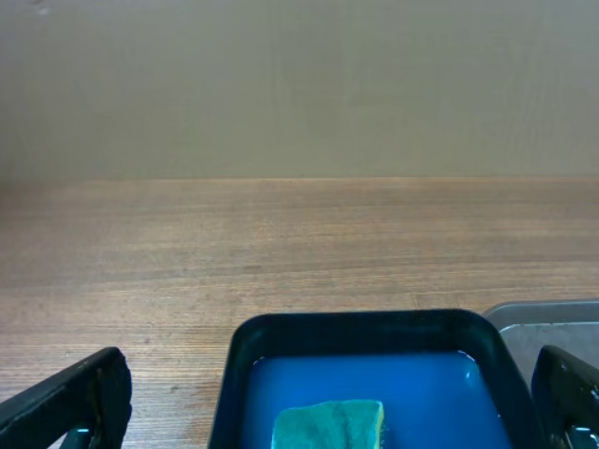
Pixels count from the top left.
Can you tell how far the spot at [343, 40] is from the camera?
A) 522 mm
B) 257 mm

A

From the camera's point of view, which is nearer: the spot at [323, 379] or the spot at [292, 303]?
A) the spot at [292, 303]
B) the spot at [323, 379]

B

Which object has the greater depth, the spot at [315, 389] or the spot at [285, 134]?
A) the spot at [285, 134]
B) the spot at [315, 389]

A

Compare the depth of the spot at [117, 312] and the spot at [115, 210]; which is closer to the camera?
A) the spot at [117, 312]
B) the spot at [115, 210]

A

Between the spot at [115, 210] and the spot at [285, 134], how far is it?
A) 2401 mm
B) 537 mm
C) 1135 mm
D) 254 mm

D

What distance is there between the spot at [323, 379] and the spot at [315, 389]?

10 mm

